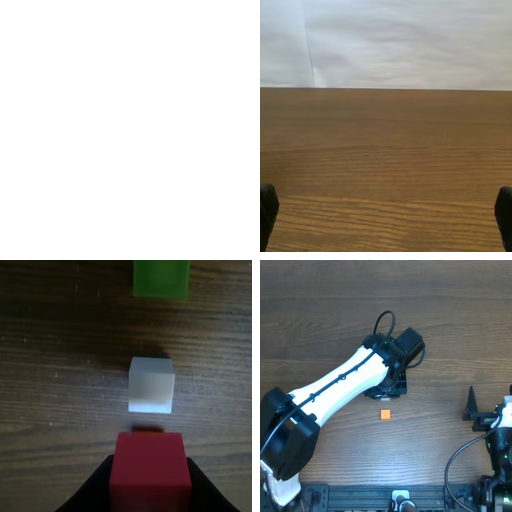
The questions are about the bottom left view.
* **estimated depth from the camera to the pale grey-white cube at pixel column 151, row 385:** 12.7 cm.
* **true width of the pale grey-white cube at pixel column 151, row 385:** 2.5 cm.
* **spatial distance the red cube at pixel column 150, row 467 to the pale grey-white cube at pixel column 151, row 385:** 5.5 cm.
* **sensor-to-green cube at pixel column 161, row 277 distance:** 10.4 cm.
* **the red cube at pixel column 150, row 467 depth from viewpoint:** 8.0 cm.
